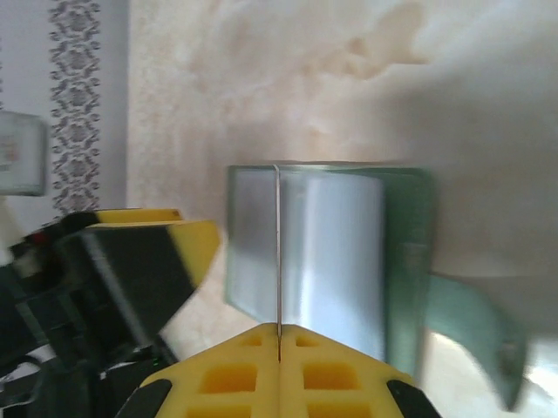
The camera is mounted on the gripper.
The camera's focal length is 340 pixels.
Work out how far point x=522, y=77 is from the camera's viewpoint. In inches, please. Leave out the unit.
4.2
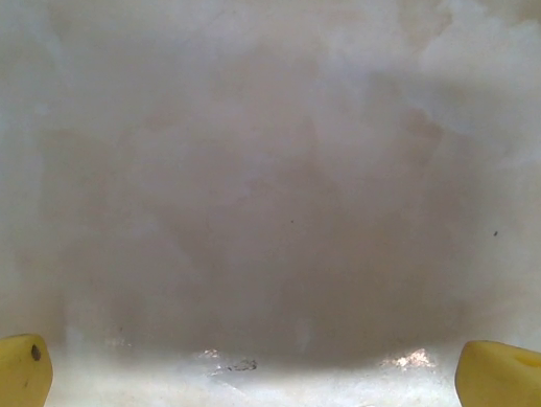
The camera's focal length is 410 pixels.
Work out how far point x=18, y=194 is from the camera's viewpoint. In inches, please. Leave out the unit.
3.7
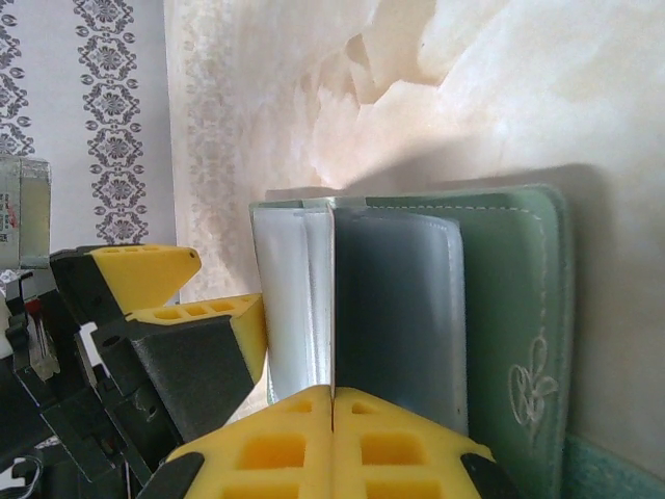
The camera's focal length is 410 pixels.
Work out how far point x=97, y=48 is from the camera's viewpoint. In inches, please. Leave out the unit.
21.5
